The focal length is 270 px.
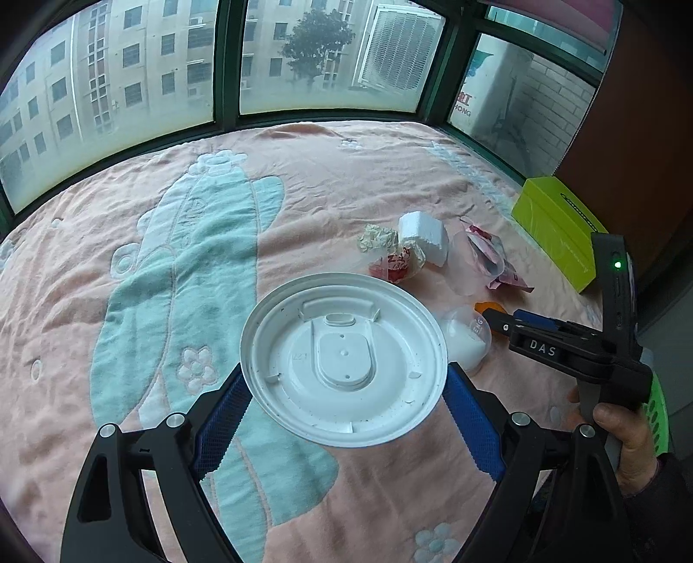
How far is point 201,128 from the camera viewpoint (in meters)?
0.419

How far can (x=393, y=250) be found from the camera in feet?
0.766

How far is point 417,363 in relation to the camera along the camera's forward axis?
0.113m

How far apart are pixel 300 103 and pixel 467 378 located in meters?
0.667

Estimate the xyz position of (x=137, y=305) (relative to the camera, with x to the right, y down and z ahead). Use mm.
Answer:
(-201, 11, 200)

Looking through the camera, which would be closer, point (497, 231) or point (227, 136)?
point (497, 231)

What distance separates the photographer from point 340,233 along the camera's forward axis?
29.8 cm

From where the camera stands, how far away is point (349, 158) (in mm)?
422

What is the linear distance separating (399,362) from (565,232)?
16.84 inches

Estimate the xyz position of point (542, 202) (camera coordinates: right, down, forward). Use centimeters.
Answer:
(34.1, -16.1, 34.9)

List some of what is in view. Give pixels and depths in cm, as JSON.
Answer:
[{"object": "blanket", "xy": [173, 269], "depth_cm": 22.6}, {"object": "round white plastic lid", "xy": [344, 359], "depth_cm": 11.1}]

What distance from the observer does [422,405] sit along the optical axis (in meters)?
0.097

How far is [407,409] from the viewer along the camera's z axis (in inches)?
3.85

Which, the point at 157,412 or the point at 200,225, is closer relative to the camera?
the point at 157,412

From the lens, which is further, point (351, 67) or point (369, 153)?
point (351, 67)

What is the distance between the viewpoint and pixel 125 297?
0.653 feet

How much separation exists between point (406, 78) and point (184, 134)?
62.1 cm

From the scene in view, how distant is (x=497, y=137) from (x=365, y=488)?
1.262 meters
